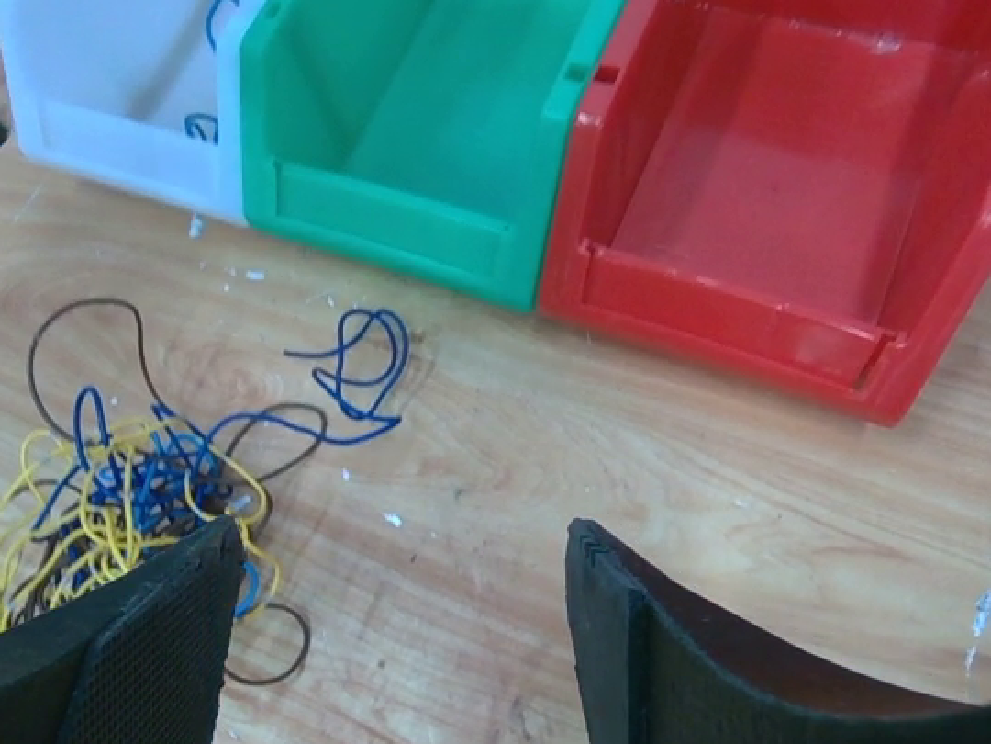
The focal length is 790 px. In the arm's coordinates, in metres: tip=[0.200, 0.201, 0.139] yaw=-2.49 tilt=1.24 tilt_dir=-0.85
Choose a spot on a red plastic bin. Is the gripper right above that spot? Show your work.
Red plastic bin: at (802, 160)
Where the gripper would land: (493, 627)
Gap right in the image: about 0.124 m
Gap up in the image: about 0.171 m
Image right, in the arm's axes = (cos(yaw), sin(yaw)) = (cos(-2.49), sin(-2.49)) = (-0.795, -0.606)
Image up, in the arm's axes = (-sin(yaw), cos(yaw)) = (0.606, -0.795)
Move = gap right * image right + gap up * image up = 0.124 * (-0.795, -0.606) + 0.171 * (0.606, -0.795) = (0.005, -0.211) m
Goal = tip + move = (0.200, 0.201) + (0.005, -0.211) = (0.205, -0.010) m
Length of the move = sqrt(0.005^2 + (-0.211)^2) = 0.211 m
Lined up (within 0.02 m)? 0.211 >= 0.02, so no
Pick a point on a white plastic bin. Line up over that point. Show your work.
White plastic bin: at (122, 65)
Where the gripper would land: (493, 627)
Gap right in the image: about -0.164 m
Gap up in the image: about 0.256 m
Image right, in the arm's axes = (cos(yaw), sin(yaw)) = (cos(-2.49), sin(-2.49)) = (-0.795, -0.606)
Image up, in the arm's axes = (-sin(yaw), cos(yaw)) = (0.606, -0.795)
Move = gap right * image right + gap up * image up = -0.164 * (-0.795, -0.606) + 0.256 * (0.606, -0.795) = (0.286, -0.104) m
Goal = tip + move = (0.200, 0.201) + (0.286, -0.104) = (0.486, 0.097) m
Length of the move = sqrt(0.286^2 + (-0.104)^2) = 0.304 m
Lined up already (within 0.02 m)? 0.304 >= 0.02, so no
